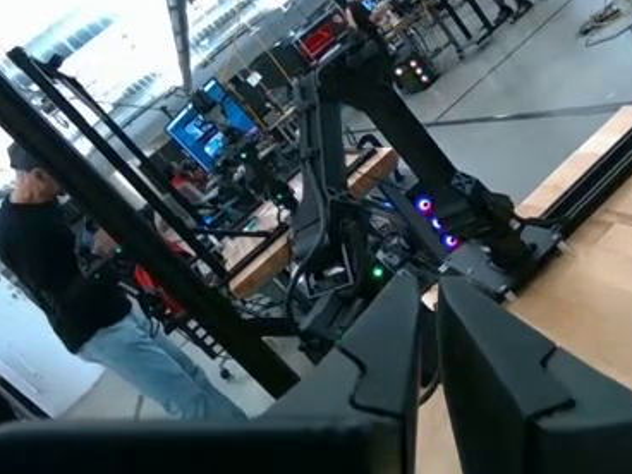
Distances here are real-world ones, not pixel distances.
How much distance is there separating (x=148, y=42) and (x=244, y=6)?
941 millimetres

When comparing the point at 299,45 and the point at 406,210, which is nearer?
the point at 406,210

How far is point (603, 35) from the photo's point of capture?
395.6 centimetres

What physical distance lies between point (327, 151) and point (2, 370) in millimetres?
5817

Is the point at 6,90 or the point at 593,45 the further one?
the point at 593,45

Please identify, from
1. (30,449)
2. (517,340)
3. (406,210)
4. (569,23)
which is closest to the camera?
(30,449)

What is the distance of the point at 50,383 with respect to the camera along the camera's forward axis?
5692 millimetres

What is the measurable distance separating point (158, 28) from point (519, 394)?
519.0 cm

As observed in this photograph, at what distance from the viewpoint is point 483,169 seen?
3.570 m

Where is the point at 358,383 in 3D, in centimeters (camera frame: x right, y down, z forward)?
(0.5, 1.7, 6.5)

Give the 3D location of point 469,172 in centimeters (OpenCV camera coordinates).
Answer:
(106.5, -44.5, 372.9)

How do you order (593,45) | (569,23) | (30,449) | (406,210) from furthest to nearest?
1. (569,23)
2. (593,45)
3. (406,210)
4. (30,449)

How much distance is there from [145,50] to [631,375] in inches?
194.76

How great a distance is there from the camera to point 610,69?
133.29 inches

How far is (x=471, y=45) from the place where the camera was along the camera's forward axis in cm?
637.6

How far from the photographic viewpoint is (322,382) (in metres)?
0.067

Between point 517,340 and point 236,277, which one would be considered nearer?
point 517,340

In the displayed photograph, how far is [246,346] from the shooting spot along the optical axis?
73.4 centimetres

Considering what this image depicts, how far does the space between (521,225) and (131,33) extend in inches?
180.71

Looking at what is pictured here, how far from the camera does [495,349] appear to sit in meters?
0.074

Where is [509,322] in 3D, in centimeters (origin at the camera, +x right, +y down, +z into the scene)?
(2.9, 1.3, 8.1)

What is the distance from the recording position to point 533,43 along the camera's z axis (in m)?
5.051

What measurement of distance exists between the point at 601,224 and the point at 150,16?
469.1 centimetres
